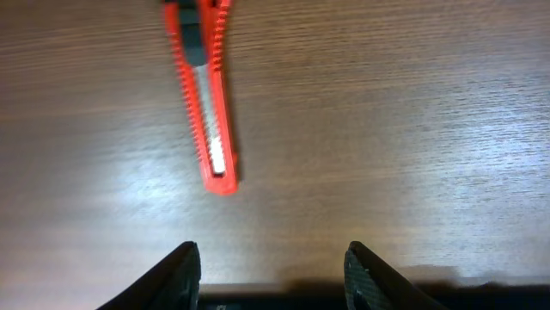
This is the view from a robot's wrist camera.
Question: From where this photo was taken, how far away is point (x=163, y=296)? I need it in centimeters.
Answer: 6.7

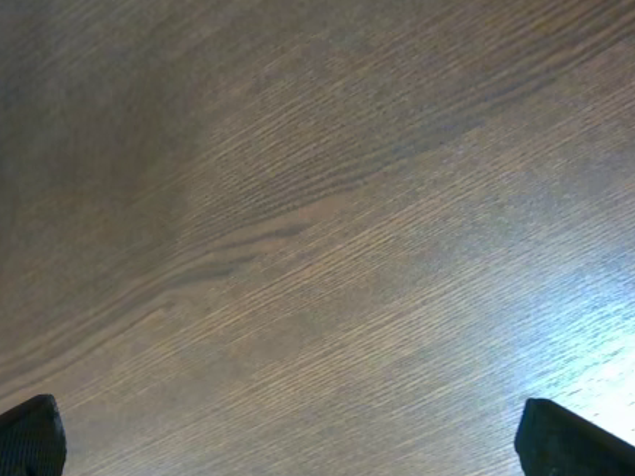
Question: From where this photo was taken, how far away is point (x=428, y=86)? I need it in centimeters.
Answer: 28.3

